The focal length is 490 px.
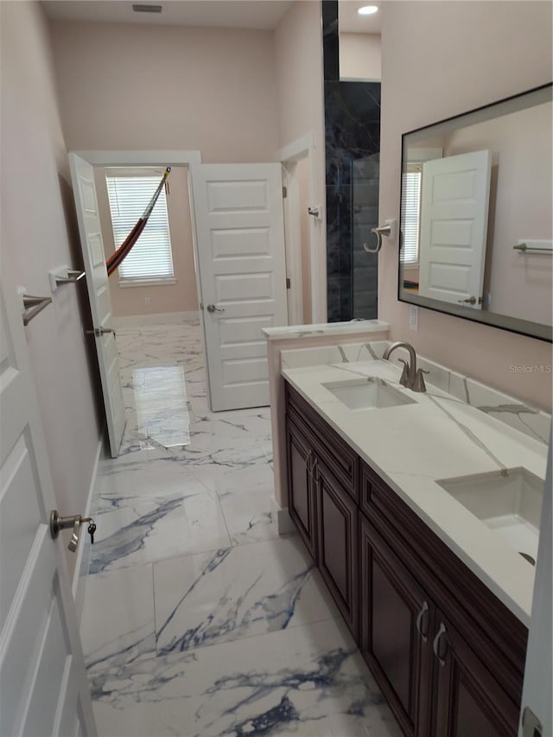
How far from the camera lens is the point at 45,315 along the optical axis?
7.02 ft

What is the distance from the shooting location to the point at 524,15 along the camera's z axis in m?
1.36

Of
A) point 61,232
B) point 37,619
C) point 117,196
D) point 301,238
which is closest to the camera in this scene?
point 37,619

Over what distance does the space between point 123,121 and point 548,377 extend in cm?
354

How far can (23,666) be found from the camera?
829mm

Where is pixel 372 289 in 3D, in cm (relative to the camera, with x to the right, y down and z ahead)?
(67, -55, 342)

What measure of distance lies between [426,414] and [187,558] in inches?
55.0

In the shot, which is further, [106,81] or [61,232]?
[106,81]

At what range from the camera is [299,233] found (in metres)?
4.20

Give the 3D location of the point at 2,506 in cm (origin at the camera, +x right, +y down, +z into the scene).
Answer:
(-45, 23, 81)

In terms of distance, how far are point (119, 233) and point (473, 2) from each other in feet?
22.0

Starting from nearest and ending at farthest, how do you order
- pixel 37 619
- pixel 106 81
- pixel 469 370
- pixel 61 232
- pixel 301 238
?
pixel 37 619
pixel 469 370
pixel 61 232
pixel 106 81
pixel 301 238

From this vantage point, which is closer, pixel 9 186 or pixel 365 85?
pixel 9 186

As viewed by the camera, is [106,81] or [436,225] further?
[106,81]

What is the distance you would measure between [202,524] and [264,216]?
2467 mm

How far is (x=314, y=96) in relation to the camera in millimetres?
3139

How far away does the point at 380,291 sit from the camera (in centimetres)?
245

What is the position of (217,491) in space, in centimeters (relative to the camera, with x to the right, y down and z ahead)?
(-36, 74, 297)

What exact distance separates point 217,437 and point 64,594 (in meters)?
2.57

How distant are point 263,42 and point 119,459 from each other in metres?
3.35

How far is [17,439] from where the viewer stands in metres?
0.93

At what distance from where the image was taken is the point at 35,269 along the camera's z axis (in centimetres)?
205

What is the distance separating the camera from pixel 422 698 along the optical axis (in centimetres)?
122
